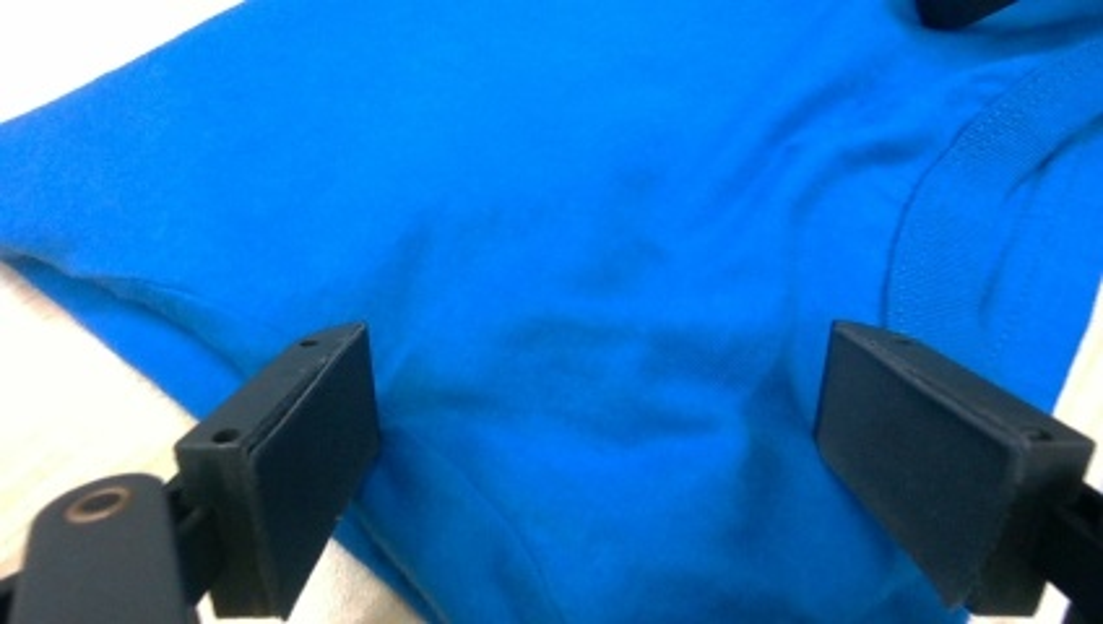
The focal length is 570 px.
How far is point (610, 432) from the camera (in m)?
0.10
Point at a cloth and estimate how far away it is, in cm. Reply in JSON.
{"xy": [599, 191], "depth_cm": 12.2}
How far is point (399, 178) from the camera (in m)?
0.12
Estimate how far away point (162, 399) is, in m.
0.10
